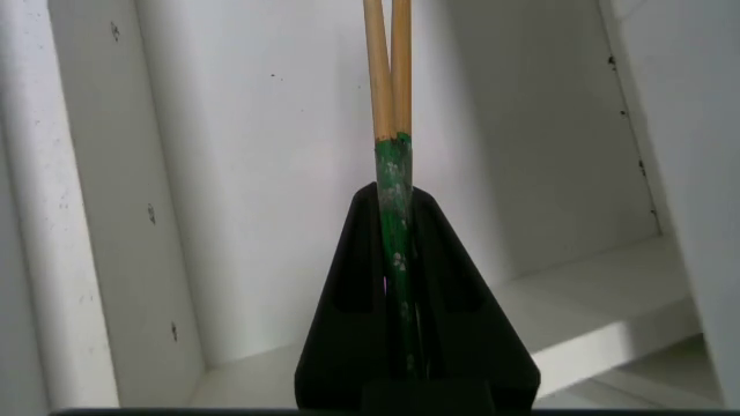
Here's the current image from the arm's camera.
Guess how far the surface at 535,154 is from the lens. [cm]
I'd estimate 32.1cm.
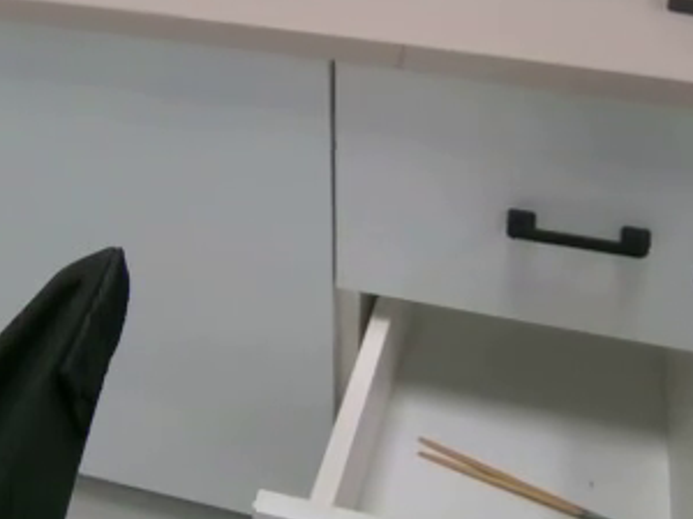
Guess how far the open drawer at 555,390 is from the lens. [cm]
I'd estimate 78.4cm.
